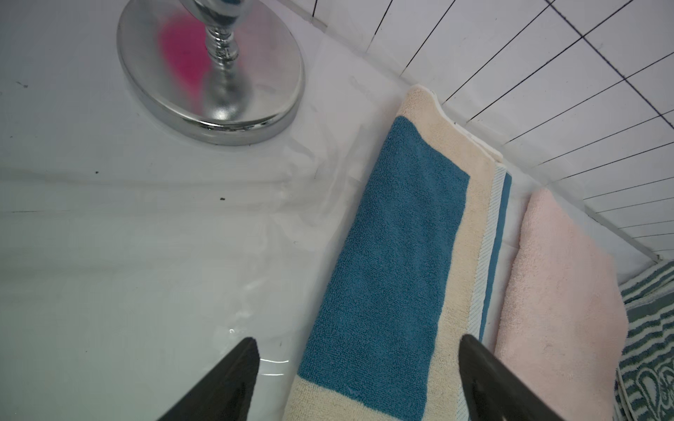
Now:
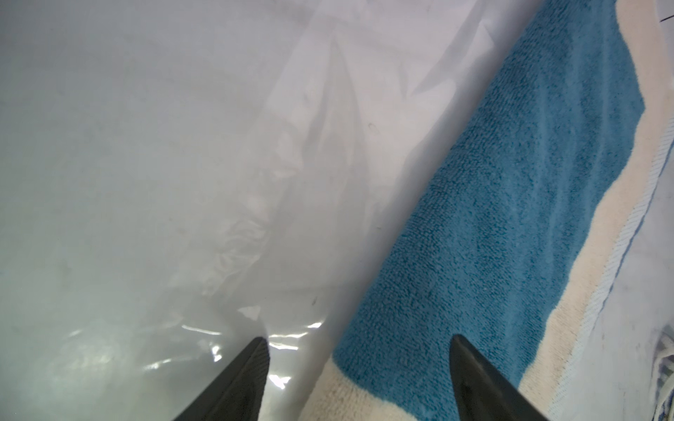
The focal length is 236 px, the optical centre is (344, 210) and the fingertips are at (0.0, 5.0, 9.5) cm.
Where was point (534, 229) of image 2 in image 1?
[403, 271]
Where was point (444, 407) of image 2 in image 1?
[364, 387]
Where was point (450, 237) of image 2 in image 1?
[348, 290]
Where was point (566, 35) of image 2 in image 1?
[387, 171]
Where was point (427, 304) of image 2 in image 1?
[342, 329]
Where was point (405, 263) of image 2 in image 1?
[325, 310]
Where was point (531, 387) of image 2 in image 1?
[438, 371]
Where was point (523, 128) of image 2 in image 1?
[375, 223]
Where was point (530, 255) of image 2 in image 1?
[405, 286]
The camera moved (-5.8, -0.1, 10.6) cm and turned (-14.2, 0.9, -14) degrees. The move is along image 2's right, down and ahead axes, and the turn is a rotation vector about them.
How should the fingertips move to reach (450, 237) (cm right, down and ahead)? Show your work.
Match in image 1: (348, 290)
Lens distortion: small
Without the rotation = (348, 290) rotated by (14.2, -0.9, 14) degrees = (333, 227)
Disparity in x = 333 − 450 = -117 px
Pixels from centre = 333 − 344 = -11 px
Depth = (focal length × move right − pixels from centre × move ahead) / disparity = (236 × (-5.8) − (-11) × 10.6) / (-117) = (-1368.8 − (-116.6)) / (-117) = -1252.2 / (-117) = 10.7 cm
Right of the camera = (x − centre x) × depth / focal length = (450 − 344) × 10.7 / 236 = 4.8 cm
Down from the camera = (y − centre y) × depth / focal length = (237 − 210) × 10.7 / 236 = 1.2 cm
Offset = (right, down, depth) − fingertips = (4.8, 1.2, 10.7) − (0.0, 5.0, 9.5) = (4.8, -3.8, 1.2) cm
Is that point where the fingertips would close? no
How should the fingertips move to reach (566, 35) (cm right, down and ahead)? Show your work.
Match in image 1: (387, 171)
Lens distortion: small
Without the rotation = (387, 171) rotated by (14.2, -0.9, 14) degrees = (402, 120)
Disparity in x = 402 − 566 = -164 px
Pixels from centre = 402 − 344 = 58 px
Depth = (focal length × move right − pixels from centre × move ahead) / disparity = (236 × (-5.8) − 58 × 10.6) / (-164) = (-1368.8 − 614.8) / (-164) = -1983.6 / (-164) = 12.1 cm
Right of the camera ≈ 11.4 cm
Down from the camera ≈ -8.4 cm
Offset = (right, down, depth) − fingertips = (11.4, -8.4, 12.1) − (0.0, 5.0, 9.5) = (11.4, -13.4, 2.6) cm
Is that point where the fingertips would close? no
